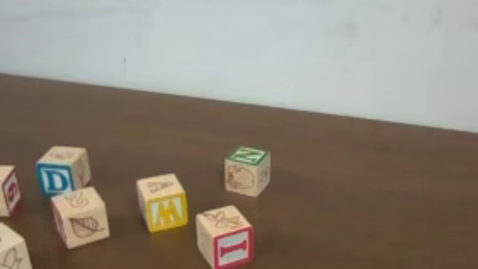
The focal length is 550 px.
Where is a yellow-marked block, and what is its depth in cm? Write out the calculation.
Position in the image: (164, 203)
Edges: (158, 175), (169, 230)
Span in the image = √((169 − 158)² + (230 − 175)²) = 56 px
True span ≈ 4.3 cm
Distance from the camera = focal length × true span ÷ span in the image = 550 × 4.3 ÷ 56 = 42.2 cm
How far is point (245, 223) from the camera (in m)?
0.381
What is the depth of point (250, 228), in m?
0.380
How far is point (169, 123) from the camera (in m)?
0.589
